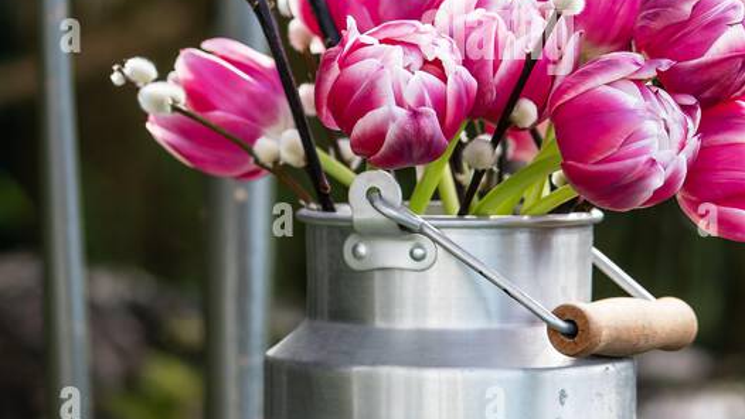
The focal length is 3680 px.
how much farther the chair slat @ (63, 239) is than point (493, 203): 51 cm.
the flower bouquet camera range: 144 cm.
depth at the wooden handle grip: 143 cm.
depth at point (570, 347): 143 cm.
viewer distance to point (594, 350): 143 cm.
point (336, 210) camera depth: 147 cm.
